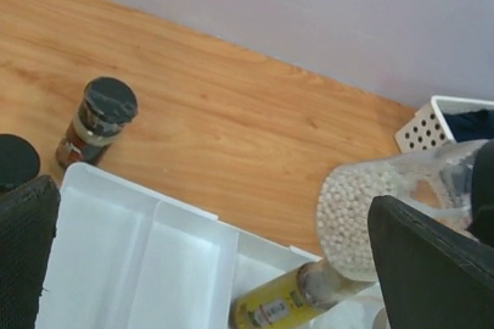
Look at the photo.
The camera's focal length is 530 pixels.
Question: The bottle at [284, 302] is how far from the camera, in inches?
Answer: 15.4 in

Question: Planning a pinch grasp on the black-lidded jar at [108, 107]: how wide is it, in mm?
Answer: 35 mm

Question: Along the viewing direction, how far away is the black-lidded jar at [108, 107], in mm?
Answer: 380 mm

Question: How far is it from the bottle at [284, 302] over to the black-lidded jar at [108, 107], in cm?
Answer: 19.4 cm

